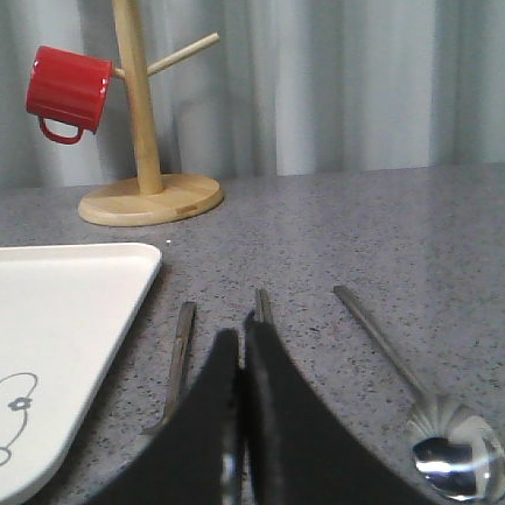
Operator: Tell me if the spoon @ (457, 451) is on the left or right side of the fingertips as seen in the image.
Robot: right
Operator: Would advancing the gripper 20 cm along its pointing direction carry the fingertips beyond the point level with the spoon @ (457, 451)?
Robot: yep
